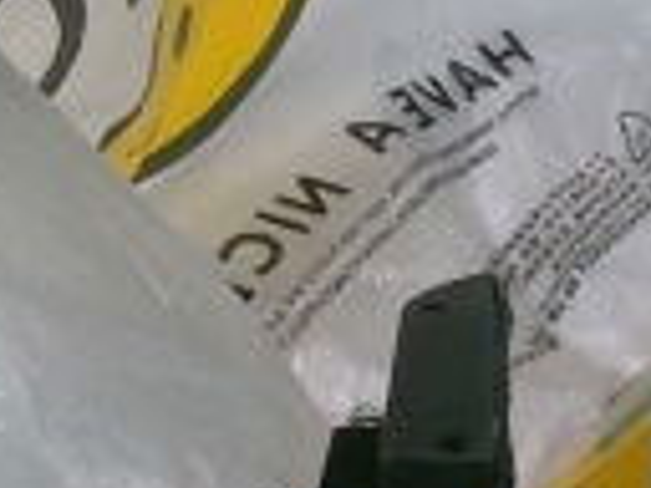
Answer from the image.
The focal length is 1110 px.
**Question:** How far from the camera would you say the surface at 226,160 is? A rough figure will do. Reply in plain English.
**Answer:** Approximately 12 in.

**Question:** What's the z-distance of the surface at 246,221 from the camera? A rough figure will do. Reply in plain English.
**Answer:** 12 in or so.

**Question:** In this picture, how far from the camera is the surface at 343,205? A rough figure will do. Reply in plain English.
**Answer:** I'd estimate 12 in.

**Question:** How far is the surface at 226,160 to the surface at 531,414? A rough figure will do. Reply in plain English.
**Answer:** The distance is about 4 in.

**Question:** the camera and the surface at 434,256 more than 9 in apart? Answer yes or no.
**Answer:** yes

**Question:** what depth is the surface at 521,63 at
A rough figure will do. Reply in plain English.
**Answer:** The camera is 13 in from the surface at 521,63.

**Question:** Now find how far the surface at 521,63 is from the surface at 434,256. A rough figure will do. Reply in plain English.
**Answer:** Looks like 3 in.

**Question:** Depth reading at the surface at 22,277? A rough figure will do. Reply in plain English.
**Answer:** Around 12 in.

